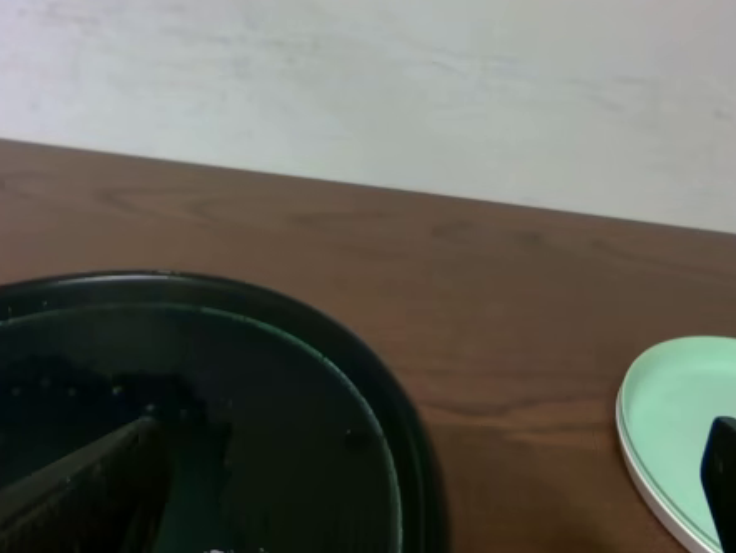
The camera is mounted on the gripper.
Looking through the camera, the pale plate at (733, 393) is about 13 in away.
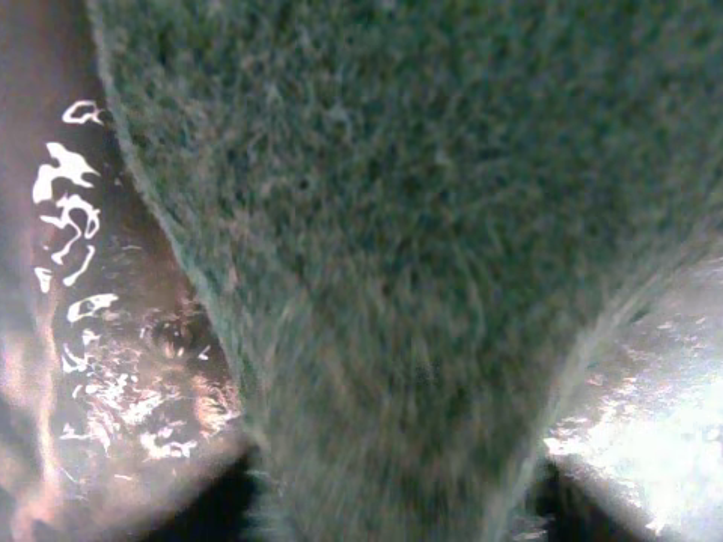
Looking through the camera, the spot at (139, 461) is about 4 in away.
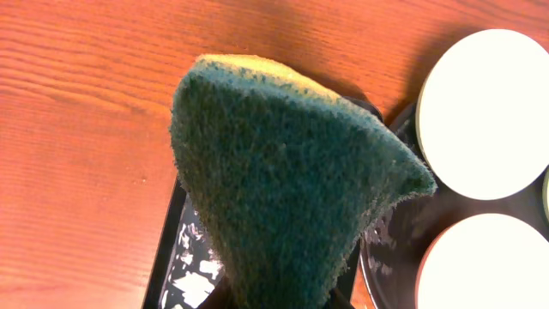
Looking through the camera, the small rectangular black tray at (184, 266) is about 11 in away.
